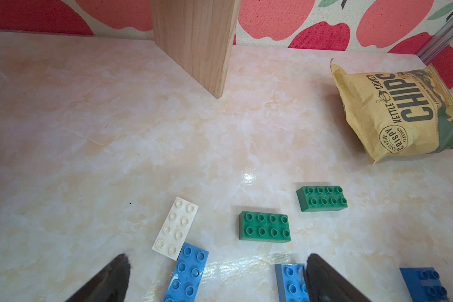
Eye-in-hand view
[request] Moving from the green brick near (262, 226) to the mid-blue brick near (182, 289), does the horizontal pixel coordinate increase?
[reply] no
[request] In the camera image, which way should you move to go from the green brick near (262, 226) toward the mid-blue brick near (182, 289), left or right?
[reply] left
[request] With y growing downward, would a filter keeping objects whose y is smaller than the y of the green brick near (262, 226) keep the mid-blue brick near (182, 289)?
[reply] no
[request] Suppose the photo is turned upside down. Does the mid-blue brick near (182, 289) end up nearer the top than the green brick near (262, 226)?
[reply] yes
